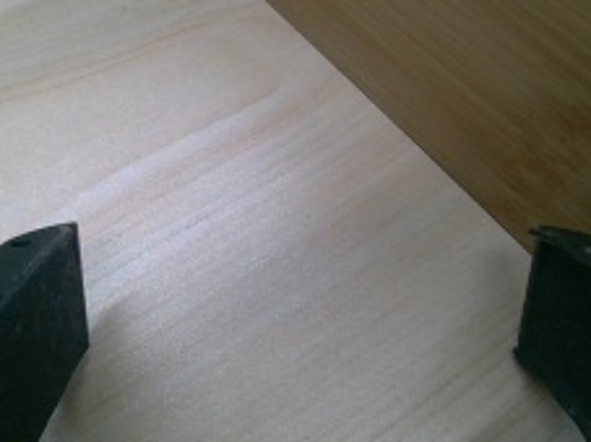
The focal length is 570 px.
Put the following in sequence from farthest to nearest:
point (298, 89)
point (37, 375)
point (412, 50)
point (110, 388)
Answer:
point (298, 89)
point (412, 50)
point (110, 388)
point (37, 375)

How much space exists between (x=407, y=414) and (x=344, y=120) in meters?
0.088

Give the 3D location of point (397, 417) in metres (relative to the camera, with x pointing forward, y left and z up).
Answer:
(0.135, -0.024, -0.047)

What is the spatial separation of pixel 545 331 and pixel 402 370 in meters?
0.042

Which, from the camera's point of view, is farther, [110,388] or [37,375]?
[110,388]

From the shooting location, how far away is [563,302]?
9.9 cm

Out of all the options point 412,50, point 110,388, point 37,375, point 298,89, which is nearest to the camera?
point 37,375

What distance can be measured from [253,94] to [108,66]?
0.159 feet

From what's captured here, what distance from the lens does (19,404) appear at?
78 millimetres

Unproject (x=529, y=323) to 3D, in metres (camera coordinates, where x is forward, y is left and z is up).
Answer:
(0.116, -0.047, -0.021)

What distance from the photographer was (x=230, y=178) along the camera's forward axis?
0.163 m

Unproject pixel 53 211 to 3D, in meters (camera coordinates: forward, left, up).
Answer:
(0.154, 0.068, 0.003)

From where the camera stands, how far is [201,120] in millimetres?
172

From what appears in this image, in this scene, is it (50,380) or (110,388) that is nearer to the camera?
(50,380)

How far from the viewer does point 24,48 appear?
0.596 feet

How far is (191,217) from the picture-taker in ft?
0.513

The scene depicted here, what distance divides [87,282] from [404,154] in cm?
9.8

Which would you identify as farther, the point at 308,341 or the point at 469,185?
the point at 469,185

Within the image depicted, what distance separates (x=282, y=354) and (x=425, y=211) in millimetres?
58

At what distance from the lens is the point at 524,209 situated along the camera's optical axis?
153 millimetres

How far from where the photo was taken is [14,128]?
0.166m

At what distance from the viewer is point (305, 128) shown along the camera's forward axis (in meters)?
0.174

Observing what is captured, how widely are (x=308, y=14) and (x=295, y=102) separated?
0.031 metres
